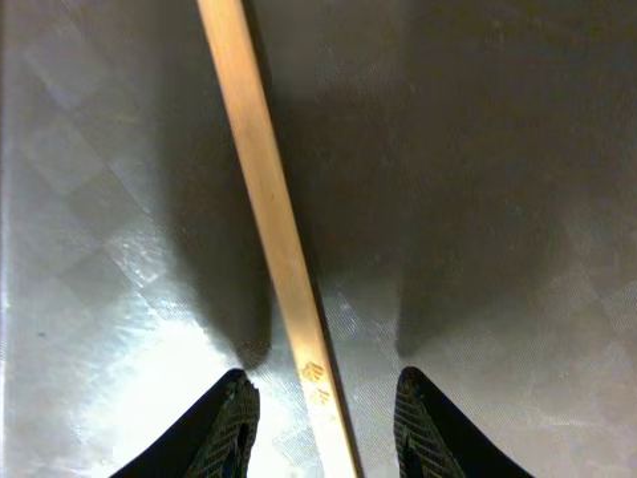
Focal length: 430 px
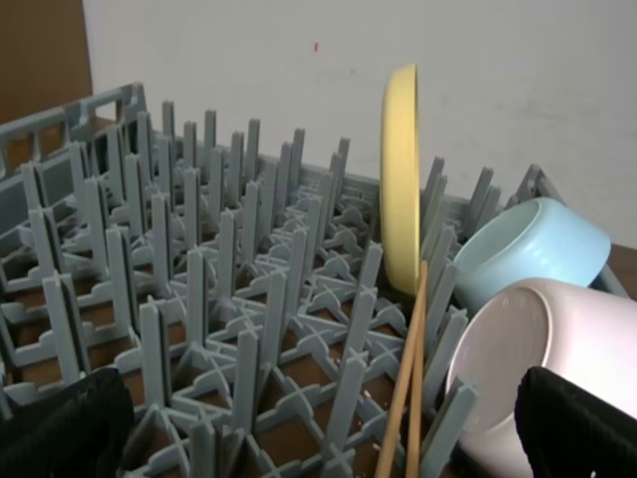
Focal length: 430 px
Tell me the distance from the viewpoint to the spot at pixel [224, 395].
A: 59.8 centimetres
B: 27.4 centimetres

B

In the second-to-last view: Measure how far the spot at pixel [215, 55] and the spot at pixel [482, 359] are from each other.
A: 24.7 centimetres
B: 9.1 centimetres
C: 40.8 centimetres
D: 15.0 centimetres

B

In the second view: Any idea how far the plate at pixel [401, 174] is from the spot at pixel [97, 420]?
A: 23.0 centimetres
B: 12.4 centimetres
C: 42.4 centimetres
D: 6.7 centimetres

A

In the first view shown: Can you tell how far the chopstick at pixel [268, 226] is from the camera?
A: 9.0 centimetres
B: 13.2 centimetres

A

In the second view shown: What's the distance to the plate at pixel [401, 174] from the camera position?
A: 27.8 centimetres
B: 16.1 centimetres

A

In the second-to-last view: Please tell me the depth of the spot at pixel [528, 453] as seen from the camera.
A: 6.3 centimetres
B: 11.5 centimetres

B

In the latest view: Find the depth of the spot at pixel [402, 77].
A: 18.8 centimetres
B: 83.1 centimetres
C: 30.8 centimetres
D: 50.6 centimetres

C

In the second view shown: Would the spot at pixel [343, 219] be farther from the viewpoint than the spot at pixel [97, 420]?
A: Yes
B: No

A

